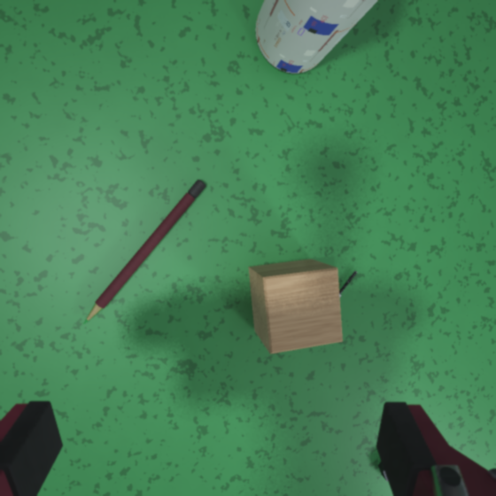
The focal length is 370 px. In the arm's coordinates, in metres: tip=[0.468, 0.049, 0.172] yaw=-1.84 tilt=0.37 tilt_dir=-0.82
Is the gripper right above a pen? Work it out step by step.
Pen: at (146, 248)
Spot straight below the gripper: (193, 303)
Gap right in the image ≈ -0.031 m
Gap up in the image ≈ 0.042 m
Image right, in the arm's axes = (cos(yaw), sin(yaw)) = (cos(-1.84), sin(-1.84)) = (-0.266, -0.964)
Image up, in the arm's axes = (-sin(yaw), cos(yaw)) = (0.964, -0.266)
Move = gap right · image right + gap up · image up = -0.031 · (-0.266, -0.964) + 0.042 · (0.964, -0.266) = (0.049, 0.019) m
New position = tip + move = (0.468, 0.049) + (0.049, 0.019) = (0.517, 0.068) m
Distance to move = √(0.049² + 0.019²) = 0.053 m
Lined up (within 0.02 m)? 0.053 ≥ 0.02, so no
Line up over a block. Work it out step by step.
Block: at (296, 305)
Spot straight below the gripper: (193, 303)
Gap right in the image ≈ 0.061 m
Gap up in the image ≈ 0.009 m
Image right, in the arm's axes = (cos(yaw), sin(yaw)) = (cos(-1.84), sin(-1.84)) = (-0.266, -0.964)
Image up, in the arm's axes = (-sin(yaw), cos(yaw)) = (0.964, -0.266)
Move = gap right · image right + gap up · image up = 0.061 · (-0.266, -0.964) + 0.009 · (0.964, -0.266) = (-0.008, -0.061) m
New position = tip + move = (0.468, 0.049) + (-0.008, -0.061) = (0.460, -0.012) m
Distance to move = √((-0.008)² + (-0.061)²) = 0.062 m
Lined up already (within 0.02 m)? 0.062 ≥ 0.02, so no
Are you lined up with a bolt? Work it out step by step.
Bolt: at (347, 282)
Spot straight below the gripper: (193, 303)
Gap right in the image ≈ 0.117 m
Gap up in the image ≈ 0.012 m
Image right, in the arm's axes = (cos(yaw), sin(yaw)) = (cos(-1.84), sin(-1.84)) = (-0.266, -0.964)
Image up, in the arm's axes = (-sin(yaw), cos(yaw)) = (0.964, -0.266)
Move = gap right · image right + gap up · image up = 0.117 · (-0.266, -0.964) + 0.012 · (0.964, -0.266) = (-0.020, -0.116) m
New position = tip + move = (0.468, 0.049) + (-0.020, -0.116) = (0.448, -0.067) m
Distance to move = √((-0.020)² + (-0.116)²) = 0.118 m
Lined up (within 0.02 m)? 0.118 ≥ 0.02, so no
